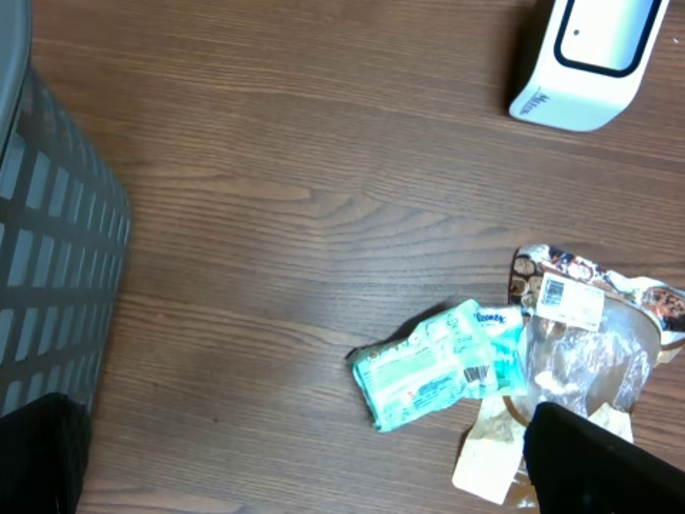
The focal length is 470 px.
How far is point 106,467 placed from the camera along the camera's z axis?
381mm

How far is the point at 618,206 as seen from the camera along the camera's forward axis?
1.510ft

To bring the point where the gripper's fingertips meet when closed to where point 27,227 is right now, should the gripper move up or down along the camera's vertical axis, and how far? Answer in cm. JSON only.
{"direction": "up", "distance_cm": 4.7}

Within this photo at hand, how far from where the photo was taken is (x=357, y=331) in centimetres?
41.9

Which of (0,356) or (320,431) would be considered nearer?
(0,356)

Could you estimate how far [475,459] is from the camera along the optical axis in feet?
1.36

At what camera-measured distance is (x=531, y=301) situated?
0.43 metres

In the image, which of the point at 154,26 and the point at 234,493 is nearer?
the point at 234,493

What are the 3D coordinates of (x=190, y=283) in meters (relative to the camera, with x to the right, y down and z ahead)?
(-0.136, 0.024, 0.404)

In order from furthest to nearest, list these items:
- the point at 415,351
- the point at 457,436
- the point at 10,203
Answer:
the point at 457,436 > the point at 415,351 > the point at 10,203

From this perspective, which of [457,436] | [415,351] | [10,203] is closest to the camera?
[10,203]

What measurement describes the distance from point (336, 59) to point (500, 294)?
269 mm

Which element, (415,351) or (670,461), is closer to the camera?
(415,351)

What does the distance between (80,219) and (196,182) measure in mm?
165

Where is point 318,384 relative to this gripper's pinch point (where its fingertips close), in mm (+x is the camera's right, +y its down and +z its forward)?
(-12, 79, 316)

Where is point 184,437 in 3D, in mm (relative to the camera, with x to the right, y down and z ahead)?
(-137, 157, 392)

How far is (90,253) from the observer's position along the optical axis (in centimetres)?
28.6

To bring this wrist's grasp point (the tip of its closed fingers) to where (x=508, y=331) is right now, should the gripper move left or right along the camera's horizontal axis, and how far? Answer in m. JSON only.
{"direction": "right", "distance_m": 0.146}

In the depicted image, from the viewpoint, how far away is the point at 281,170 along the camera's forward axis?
1.392 feet

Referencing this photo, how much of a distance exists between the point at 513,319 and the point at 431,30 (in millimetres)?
282

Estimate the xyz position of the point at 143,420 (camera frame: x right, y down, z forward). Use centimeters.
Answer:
(-17.3, 14.2, 38.8)

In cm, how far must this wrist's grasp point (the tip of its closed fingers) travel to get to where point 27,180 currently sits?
17.0

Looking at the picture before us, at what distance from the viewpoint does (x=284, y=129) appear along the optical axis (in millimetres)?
429

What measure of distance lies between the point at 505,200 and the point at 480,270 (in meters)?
0.07

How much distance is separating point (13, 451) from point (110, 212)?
277 mm

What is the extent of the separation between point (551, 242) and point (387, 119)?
192 millimetres

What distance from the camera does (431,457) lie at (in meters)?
0.42
